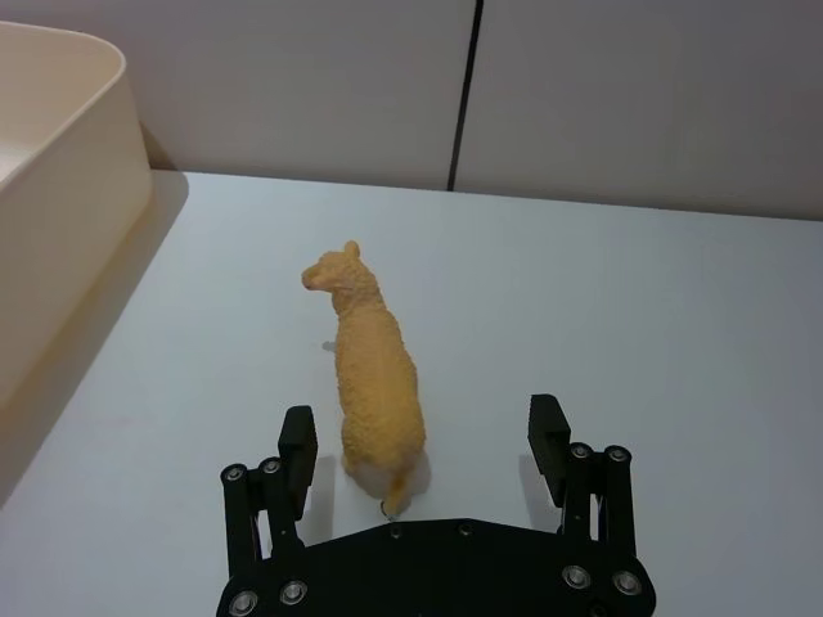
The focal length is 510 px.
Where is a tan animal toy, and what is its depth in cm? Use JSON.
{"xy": [383, 433], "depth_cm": 15.3}
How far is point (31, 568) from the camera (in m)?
0.163
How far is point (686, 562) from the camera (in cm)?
18.0
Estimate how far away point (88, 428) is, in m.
0.197
